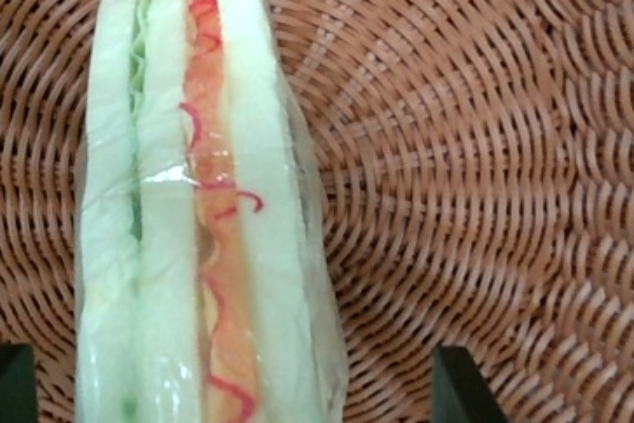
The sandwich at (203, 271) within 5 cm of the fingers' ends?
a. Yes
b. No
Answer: a
